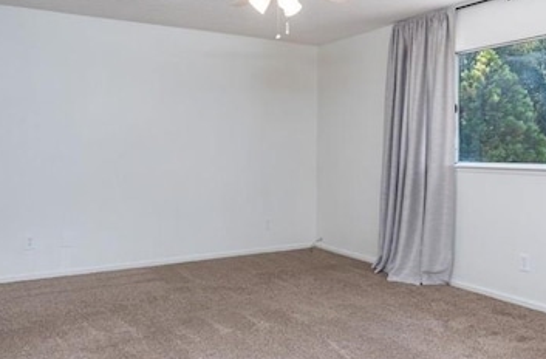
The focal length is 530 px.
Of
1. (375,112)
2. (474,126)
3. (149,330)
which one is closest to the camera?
(149,330)

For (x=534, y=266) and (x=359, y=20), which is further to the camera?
(x=359, y=20)

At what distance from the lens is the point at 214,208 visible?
5.66 m

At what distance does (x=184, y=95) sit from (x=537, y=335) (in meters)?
3.82

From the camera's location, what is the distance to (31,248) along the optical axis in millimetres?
4801

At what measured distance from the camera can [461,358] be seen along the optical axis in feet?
9.76

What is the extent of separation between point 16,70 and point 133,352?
9.48 ft

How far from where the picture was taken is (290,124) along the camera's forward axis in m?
6.11

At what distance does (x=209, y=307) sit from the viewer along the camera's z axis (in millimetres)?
3966

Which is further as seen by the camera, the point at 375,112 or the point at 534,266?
the point at 375,112

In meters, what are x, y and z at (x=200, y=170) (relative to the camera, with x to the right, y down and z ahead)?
(-0.76, -0.09, 5.57)

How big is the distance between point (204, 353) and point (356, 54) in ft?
12.1

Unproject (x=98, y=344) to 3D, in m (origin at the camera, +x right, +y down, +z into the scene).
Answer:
(-1.05, 0.99, 3.23)

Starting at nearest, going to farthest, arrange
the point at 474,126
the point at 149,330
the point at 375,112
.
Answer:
1. the point at 149,330
2. the point at 474,126
3. the point at 375,112

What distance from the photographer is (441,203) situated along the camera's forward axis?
177 inches

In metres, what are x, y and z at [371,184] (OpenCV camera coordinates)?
(1.04, 0.05, 5.47)

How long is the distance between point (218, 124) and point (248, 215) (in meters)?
1.07

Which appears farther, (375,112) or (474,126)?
(375,112)

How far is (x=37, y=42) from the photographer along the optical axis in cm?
473

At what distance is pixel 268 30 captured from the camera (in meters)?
5.40

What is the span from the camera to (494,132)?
13.9ft

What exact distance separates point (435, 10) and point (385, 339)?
286cm

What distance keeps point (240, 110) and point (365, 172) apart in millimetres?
1523
